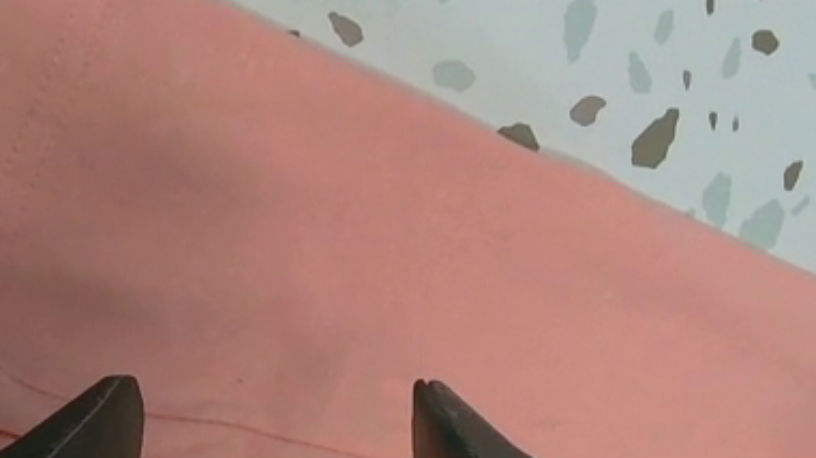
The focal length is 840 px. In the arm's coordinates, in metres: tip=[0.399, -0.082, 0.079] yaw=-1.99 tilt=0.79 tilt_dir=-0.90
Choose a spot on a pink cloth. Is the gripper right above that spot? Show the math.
Pink cloth: at (170, 195)
Where the gripper would land: (167, 315)
Gap right in the image ~ 0.001 m
Gap up in the image ~ 0.030 m
Image right, in the arm's axes = (cos(yaw), sin(yaw)) = (cos(-1.99), sin(-1.99)) = (-0.407, -0.913)
Image up, in the arm's axes = (-sin(yaw), cos(yaw)) = (0.913, -0.407)
Move = gap right * image right + gap up * image up = 0.001 * (-0.407, -0.913) + 0.030 * (0.913, -0.407) = (0.027, -0.013) m
Goal = tip + move = (0.399, -0.082) + (0.027, -0.013) = (0.426, -0.095) m
Length of the move = sqrt(0.027**2 + (-0.013)**2) = 0.030 m
Lined up (within 0.02 m)? 0.030 >= 0.02, so no
